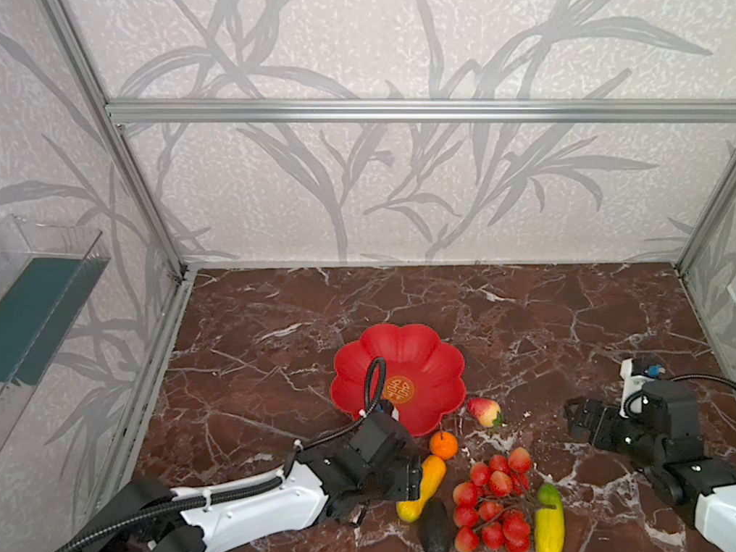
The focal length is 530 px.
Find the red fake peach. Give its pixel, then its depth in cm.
(488, 412), 94.9 cm
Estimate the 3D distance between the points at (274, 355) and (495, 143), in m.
0.61
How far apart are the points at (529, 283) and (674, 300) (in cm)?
31.8
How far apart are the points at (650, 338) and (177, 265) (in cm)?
106.5
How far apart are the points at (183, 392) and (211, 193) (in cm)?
41.6
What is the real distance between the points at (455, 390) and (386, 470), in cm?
30.5
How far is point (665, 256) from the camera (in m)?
1.27
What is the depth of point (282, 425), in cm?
98.3
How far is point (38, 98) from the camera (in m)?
0.82
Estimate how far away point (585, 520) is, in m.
0.87
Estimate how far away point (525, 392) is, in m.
1.03
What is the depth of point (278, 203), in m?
1.15
